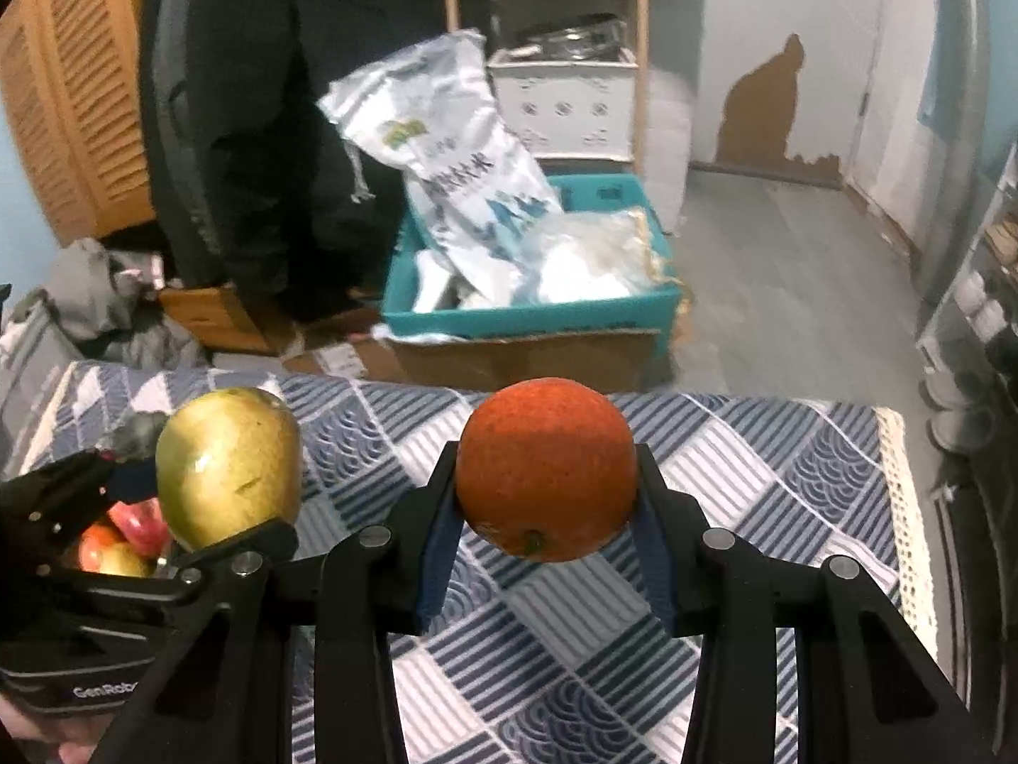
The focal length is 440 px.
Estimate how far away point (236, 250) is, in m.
0.505
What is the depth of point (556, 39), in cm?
61.6
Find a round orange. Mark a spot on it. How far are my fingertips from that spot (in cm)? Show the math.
Where the fingertips would meet: at (548, 466), depth ≈ 12.9 cm
Round orange: at (547, 469), depth ≈ 8.8 cm
Forward = object depth − fingertip depth = 8.8 − 12.9 = -4.1 cm
Right of the fingertips ≈ -0.1 cm
Down from the fingertips ≈ -1.1 cm
Straight-line distance = √(forward² + right² + down²) = √((-4.1)² + (-0.1)² + (-1.1)²) = 4.2 cm
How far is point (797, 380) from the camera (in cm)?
83.8
